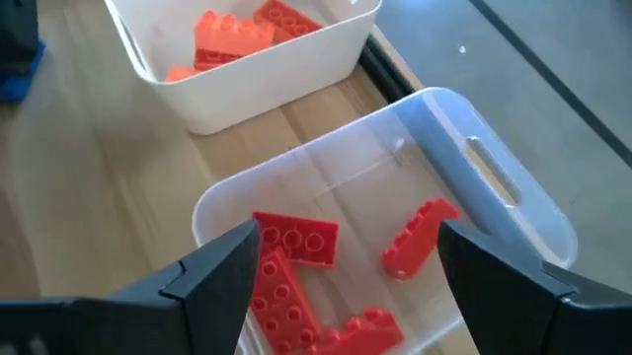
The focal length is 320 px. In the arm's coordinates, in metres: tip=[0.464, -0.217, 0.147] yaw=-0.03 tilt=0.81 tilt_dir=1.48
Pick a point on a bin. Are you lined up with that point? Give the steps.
Bin: pixel (422, 152)
Going straight down, the gripper lands at: (324, 288)
Offset right in the picture ≈ 0.089 m
Offset up in the picture ≈ 0.119 m
Picture right, in the arm's axes = (cos(yaw), sin(yaw)) = (cos(-0.03), sin(-0.03)) = (1.000, -0.030)
Picture up, in the arm's axes = (-sin(yaw), cos(yaw)) = (0.030, 1.000)
Move = offset right · picture right + offset up · picture up = 0.089 · (1.000, -0.030) + 0.119 · (0.030, 1.000) = (0.093, 0.116) m
Goal = tip + move = (0.464, -0.217) + (0.093, 0.116) = (0.557, -0.101) m
Distance to move = √(0.093² + 0.116²) = 0.149 m
Lined up (within 0.02 m)? 0.149 ≥ 0.02, so no
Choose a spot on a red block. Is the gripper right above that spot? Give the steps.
Red block: pixel (405, 256)
Going straight down, the gripper lands at: (324, 288)
Offset right in the picture ≈ 0.055 m
Offset up in the picture ≈ 0.018 m
Picture right, in the arm's axes = (cos(yaw), sin(yaw)) = (cos(-0.03), sin(-0.03)) = (1.000, -0.030)
Picture up, in the arm's axes = (-sin(yaw), cos(yaw)) = (0.030, 1.000)
Move = offset right · picture right + offset up · picture up = 0.055 · (1.000, -0.030) + 0.018 · (0.030, 1.000) = (0.056, 0.016) m
Goal = tip + move = (0.464, -0.217) + (0.056, 0.016) = (0.520, -0.201) m
Distance to move = √(0.056² + 0.016²) = 0.058 m
Lined up (within 0.02 m)? 0.058 ≥ 0.02, so no
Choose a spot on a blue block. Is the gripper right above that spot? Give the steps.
Blue block: pixel (14, 83)
Going straight down, the gripper lands at: (324, 288)
Offset right in the picture ≈ -0.273 m
Offset up in the picture ≈ 0.166 m
Picture right, in the arm's axes = (cos(yaw), sin(yaw)) = (cos(-0.03), sin(-0.03)) = (1.000, -0.030)
Picture up, in the arm's axes = (-sin(yaw), cos(yaw)) = (0.030, 1.000)
Move = offset right · picture right + offset up · picture up = -0.273 · (1.000, -0.030) + 0.166 · (0.030, 1.000) = (-0.268, 0.174) m
Goal = tip + move = (0.464, -0.217) + (-0.268, 0.174) = (0.196, -0.043) m
Distance to move = √((-0.268)² + 0.174²) = 0.320 m
Lined up (within 0.02 m)? 0.320 ≥ 0.02, so no
